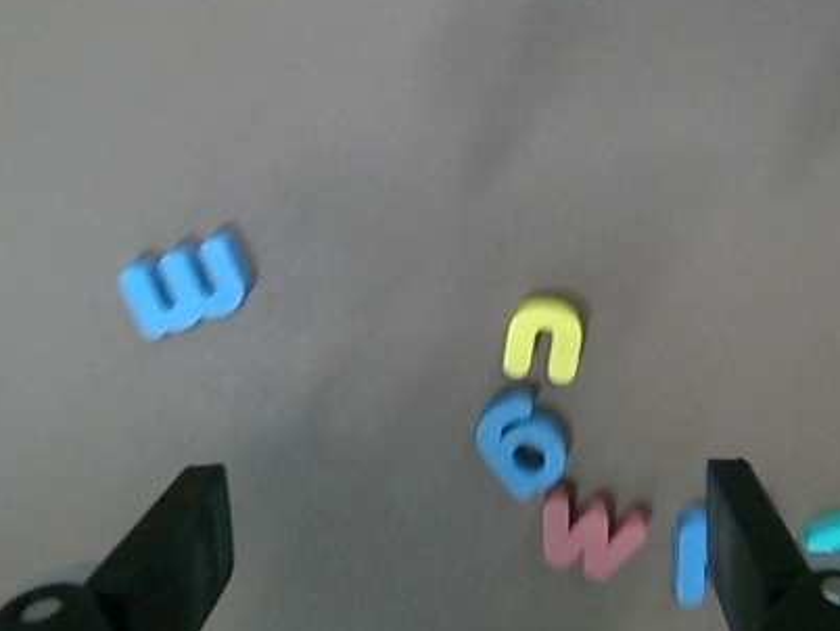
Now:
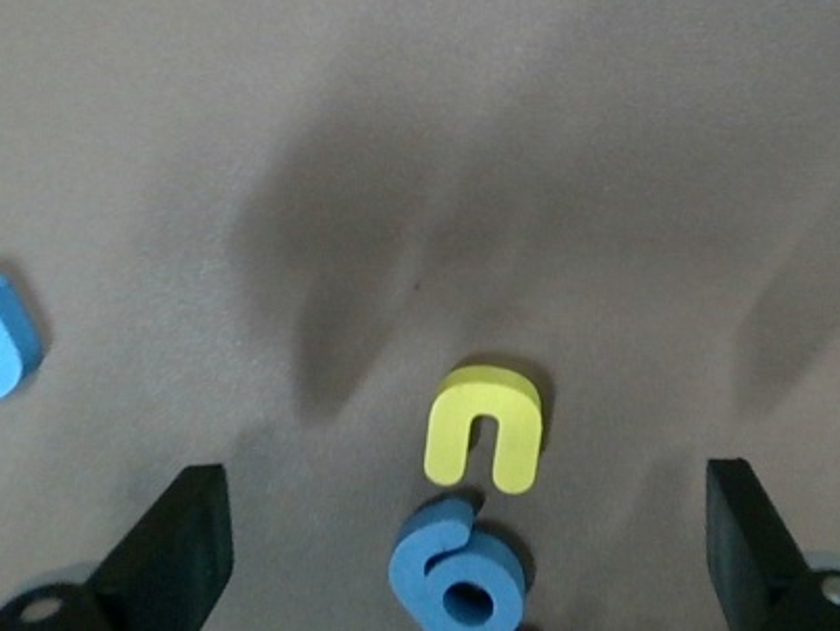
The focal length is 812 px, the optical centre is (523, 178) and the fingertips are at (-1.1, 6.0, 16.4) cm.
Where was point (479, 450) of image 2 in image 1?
[539, 354]
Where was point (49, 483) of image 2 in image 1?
[250, 375]
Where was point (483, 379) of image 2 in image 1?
[544, 305]
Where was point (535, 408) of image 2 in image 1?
[578, 327]
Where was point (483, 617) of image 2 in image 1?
[538, 469]
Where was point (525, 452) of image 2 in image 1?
[570, 357]
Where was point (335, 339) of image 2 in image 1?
[446, 278]
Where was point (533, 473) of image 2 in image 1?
[575, 371]
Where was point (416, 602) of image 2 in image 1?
[494, 457]
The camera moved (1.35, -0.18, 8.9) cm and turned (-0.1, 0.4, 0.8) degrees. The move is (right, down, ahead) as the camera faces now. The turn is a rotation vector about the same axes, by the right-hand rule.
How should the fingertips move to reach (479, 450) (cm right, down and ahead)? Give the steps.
Match in image 1: (539, 354)
Lens distortion: small
Corrected for the turn = (539, 354) rotated by (0.1, -0.4, -0.8) degrees = (536, 352)
Shift in y = 352 − 450 = -98 px
Pixels from centre = 352 − 178 = 174 px
Depth = (focal length × move down − pixels from centre × move ahead) / shift = (812 × (-0.18) − 174 × 8.9) / (-98) = (-146.16 − 1548.6) / (-98) = -1694.76 / (-98) = 17.3 cm
Right of the camera = (x − centre x) × depth / focal length = (479 − 523) × 17.3 / 812 = -0.9 cm
Down from the camera = (y − centre y) × depth / focal length = (450 − 178) × 17.3 / 812 = 5.8 cm
From the fingertips = (right, down, depth) − fingertips = (-0.9, 5.8, 17.3) − (-1.1, 6.0, 16.4) = (0.2, -0.2, 0.9) cm
If I closed now, would that point be between the fingertips? maybe
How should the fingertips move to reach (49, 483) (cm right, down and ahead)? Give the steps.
Match in image 1: (250, 375)
Lens distortion: small
Corrected for the turn = (250, 375) rotated by (0.1, -0.4, -0.8) degrees = (247, 378)
Shift in x = 247 − 49 = 198 px
Pixels from centre = 247 − 523 = -276 px
Depth = (focal length × move right − pixels from centre × move ahead) / shift = (812 × 1.35 − (-276) × 8.9) / 198 = (1096.2 − (-2456.4)) / 198 = 3552.6 / 198 = 17.9 cm
Right of the camera ≈ -10.6 cm
Down from the camera ≈ 6.9 cm
From the fingertips = (right, down, depth) − fingertips = (-10.6, 6.9, 17.9) − (-1.1, 6.0, 16.4) = (-9.5, 0.9, 1.5) cm
If I closed now, would that point be between the fingertips? no
